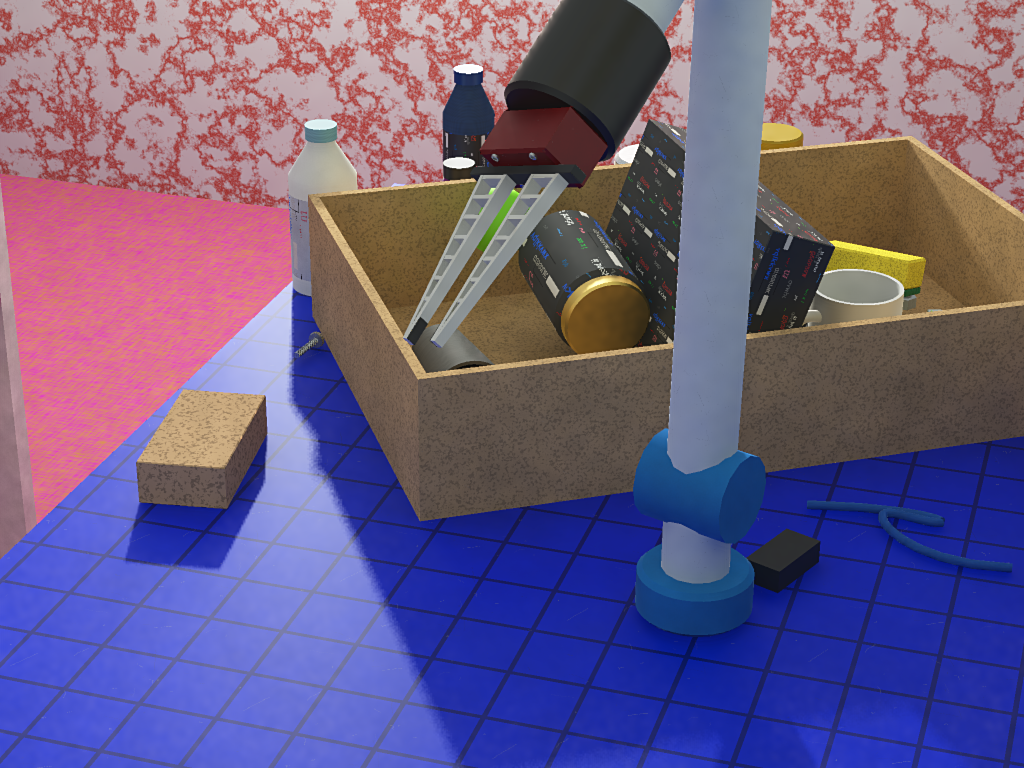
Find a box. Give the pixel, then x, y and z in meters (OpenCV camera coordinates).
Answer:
(202,449), at (-0.240, 0.051, 1.614)

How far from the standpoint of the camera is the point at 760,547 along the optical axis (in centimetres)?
152.0

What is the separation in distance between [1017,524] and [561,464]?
35.1 cm

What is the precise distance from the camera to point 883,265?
70.57 inches

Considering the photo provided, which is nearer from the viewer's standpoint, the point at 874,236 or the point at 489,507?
the point at 489,507

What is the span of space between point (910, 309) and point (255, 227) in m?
2.781

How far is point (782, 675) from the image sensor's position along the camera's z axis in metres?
1.402

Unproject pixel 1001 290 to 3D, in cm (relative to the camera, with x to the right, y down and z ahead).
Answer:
(44.3, -8.5, 188.5)

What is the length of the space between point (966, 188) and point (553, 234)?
40.7 centimetres

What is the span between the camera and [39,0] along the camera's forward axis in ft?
15.177

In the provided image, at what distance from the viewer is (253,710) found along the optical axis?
1.362m

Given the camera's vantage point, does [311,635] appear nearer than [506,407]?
Yes

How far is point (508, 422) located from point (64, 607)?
0.354 meters

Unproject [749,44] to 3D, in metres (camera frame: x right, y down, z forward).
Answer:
(0.146, -0.209, 1.284)

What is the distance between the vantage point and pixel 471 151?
83.64 inches

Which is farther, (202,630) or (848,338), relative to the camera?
(848,338)

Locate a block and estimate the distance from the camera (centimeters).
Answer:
[784,559], 150.5 centimeters

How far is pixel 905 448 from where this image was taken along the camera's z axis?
5.552ft

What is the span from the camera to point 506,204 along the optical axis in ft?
5.975
